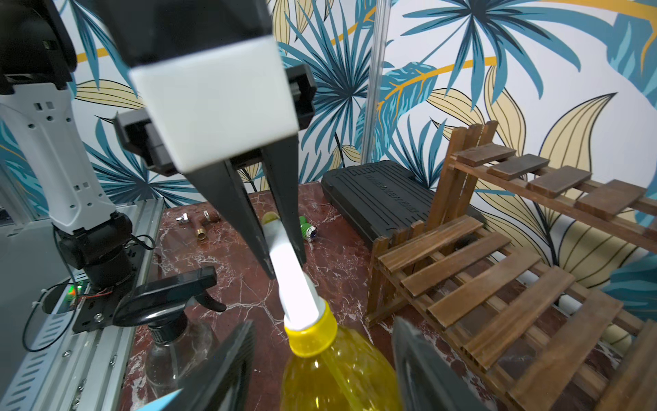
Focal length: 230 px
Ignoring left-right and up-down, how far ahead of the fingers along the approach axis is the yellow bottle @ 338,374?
Close to 1.6 centimeters.
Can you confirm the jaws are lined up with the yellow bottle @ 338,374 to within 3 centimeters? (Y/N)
N
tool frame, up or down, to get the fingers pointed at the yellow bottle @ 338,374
Shift down.
